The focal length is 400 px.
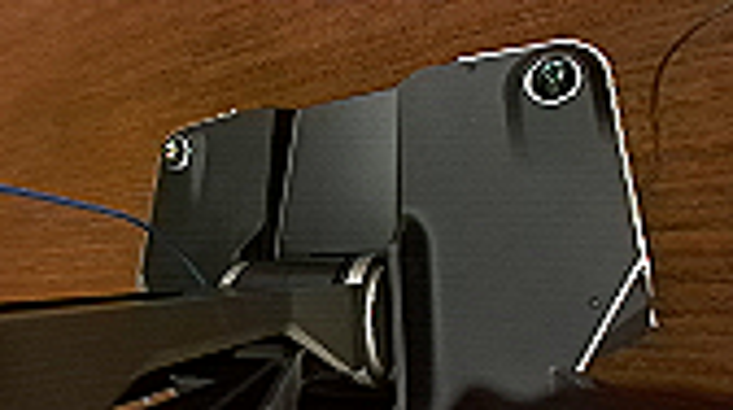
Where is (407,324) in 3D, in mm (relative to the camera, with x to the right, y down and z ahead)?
(44, 126, 414)

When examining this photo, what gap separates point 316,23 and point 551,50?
0.460 m

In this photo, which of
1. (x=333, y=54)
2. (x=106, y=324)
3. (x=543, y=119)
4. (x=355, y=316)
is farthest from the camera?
(x=333, y=54)

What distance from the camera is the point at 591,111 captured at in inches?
16.15

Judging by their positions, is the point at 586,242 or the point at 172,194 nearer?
the point at 586,242

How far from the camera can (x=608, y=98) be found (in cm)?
40.8

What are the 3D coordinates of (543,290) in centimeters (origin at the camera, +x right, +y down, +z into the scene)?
(17.5, 8.4, 38.8)

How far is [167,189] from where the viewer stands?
628 millimetres

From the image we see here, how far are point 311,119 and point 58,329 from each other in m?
0.487

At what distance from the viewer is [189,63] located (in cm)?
93.3

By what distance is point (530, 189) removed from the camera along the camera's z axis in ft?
1.367

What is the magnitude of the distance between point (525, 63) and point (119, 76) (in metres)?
0.968

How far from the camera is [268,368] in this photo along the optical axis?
148mm

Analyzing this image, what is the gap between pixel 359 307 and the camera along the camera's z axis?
0.358 meters

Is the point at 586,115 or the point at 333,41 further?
the point at 333,41

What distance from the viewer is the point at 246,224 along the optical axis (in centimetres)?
54.6

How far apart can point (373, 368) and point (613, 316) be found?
0.736 ft

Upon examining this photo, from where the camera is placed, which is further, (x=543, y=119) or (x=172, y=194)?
(x=172, y=194)

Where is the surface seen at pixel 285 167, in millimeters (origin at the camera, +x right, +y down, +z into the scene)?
(-117, -55, 581)

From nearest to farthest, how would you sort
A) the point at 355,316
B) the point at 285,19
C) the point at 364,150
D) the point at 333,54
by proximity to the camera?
the point at 355,316 → the point at 364,150 → the point at 333,54 → the point at 285,19

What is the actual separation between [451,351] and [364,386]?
0.309 feet

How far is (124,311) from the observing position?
0.567 feet

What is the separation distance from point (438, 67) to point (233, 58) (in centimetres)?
58.1
